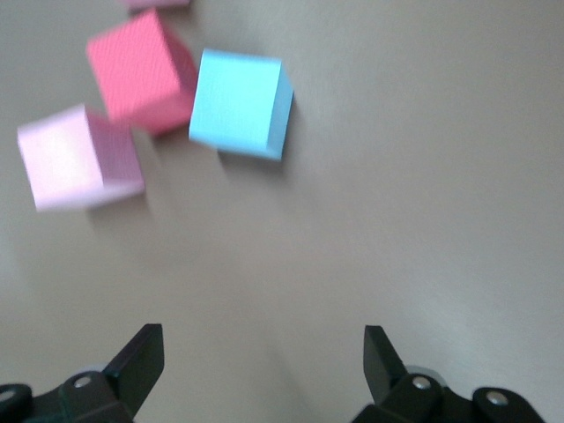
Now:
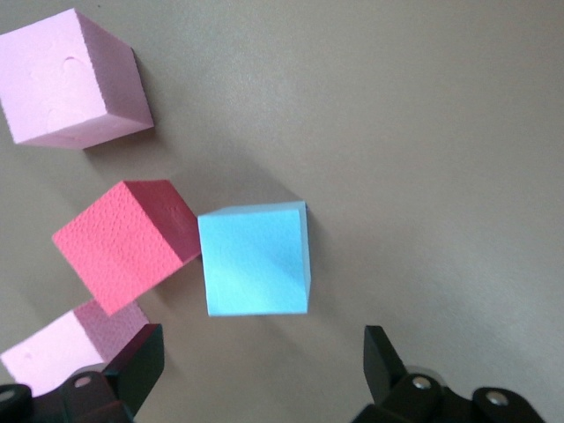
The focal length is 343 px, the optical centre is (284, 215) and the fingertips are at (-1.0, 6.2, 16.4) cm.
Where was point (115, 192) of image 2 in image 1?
[144, 20]
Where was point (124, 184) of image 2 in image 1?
[153, 15]
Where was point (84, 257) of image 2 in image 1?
[106, 67]
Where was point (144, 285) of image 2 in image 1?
[144, 100]
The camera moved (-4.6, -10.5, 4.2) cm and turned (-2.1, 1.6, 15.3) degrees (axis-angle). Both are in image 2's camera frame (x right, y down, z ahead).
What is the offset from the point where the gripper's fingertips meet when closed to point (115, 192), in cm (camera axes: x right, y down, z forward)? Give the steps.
Same point in image 1: (144, 20)
Lens distortion: small
Without the rotation = (144, 20) rotated by (2.1, -1.6, -15.3) degrees = (80, 47)
Parallax in y = 47 - 192 = -145 px
Pixels from centre = 47 - 215 = -168 px
Depth = (focal length · move down - pixels from centre · move ahead) / parallax = (343 · (-10.5) - (-168) · 4.2) / (-145) = (-3601.5 - (-705.6)) / (-145) = -2895.9 / (-145) = 20.0 cm
Right of the camera = (x - centre x) · depth / focal length = (115 - 284) · 20.0 / 343 = -9.9 cm
Down from the camera = (y - centre y) · depth / focal length = (192 - 215) · 20.0 / 343 = -1.3 cm
From the fingertips = (right, down, depth) - fingertips = (-9.9, -1.3, 20.0) - (-1.0, 6.2, 16.4) = (-8.9, -7.5, 3.6) cm
Between the fingers? no
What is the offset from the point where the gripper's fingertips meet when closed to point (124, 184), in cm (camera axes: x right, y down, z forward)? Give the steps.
Same point in image 1: (153, 15)
Lens distortion: small
Without the rotation = (153, 15) rotated by (2.1, -1.6, -15.3) degrees = (87, 40)
Parallax in y = 40 - 184 = -144 px
Pixels from centre = 40 - 215 = -175 px
Depth = (focal length · move down - pixels from centre · move ahead) / parallax = (343 · (-10.5) - (-175) · 4.2) / (-144) = (-3601.5 - (-735)) / (-144) = -2866.5 / (-144) = 19.9 cm
Right of the camera = (x - centre x) · depth / focal length = (124 - 284) · 19.9 / 343 = -9.3 cm
Down from the camera = (y - centre y) · depth / focal length = (184 - 215) · 19.9 / 343 = -1.8 cm
From the fingertips = (right, down, depth) - fingertips = (-9.3, -1.8, 19.9) - (-1.0, 6.2, 16.4) = (-8.3, -8.0, 3.5) cm
Between the fingers? no
